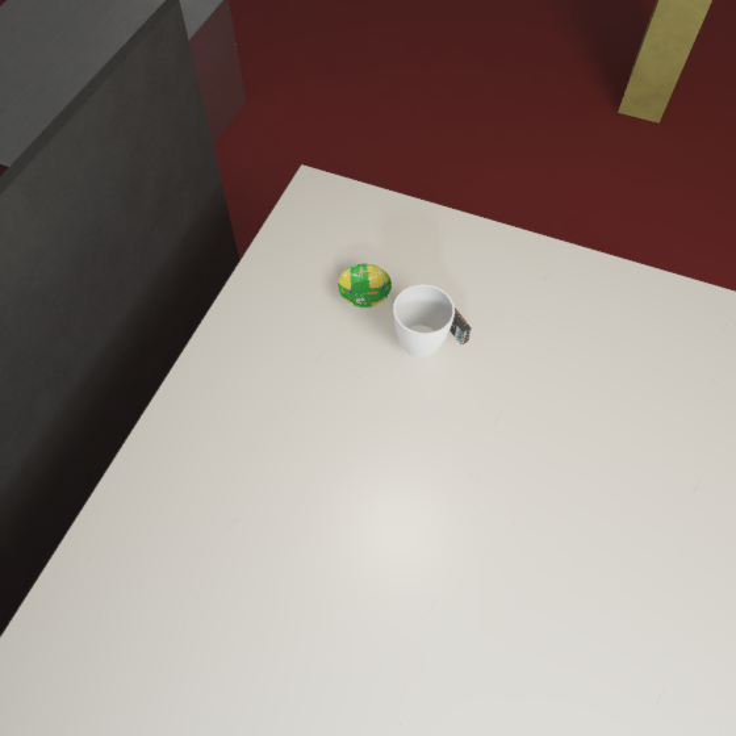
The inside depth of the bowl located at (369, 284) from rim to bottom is 2.0 centimetres.
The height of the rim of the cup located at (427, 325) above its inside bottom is 7.9 centimetres.
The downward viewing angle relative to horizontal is 59 deg.
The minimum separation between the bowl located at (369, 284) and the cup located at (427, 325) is 4.3 centimetres.
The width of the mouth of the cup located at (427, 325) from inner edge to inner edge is 8.1 centimetres.
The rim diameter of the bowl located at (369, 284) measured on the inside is 8.0 centimetres.
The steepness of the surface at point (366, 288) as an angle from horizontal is 0 deg.
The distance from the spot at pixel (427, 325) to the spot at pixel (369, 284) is 11.7 centimetres.
